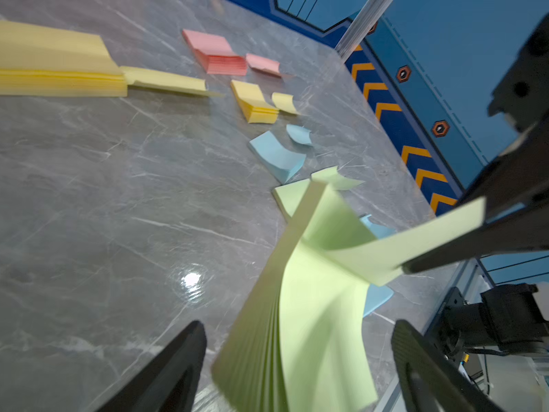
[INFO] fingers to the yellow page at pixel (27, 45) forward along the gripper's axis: 195 millimeters.
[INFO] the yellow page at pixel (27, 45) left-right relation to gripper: Left.
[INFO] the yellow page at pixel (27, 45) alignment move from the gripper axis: 258 millimeters to the left and 115 millimeters up.
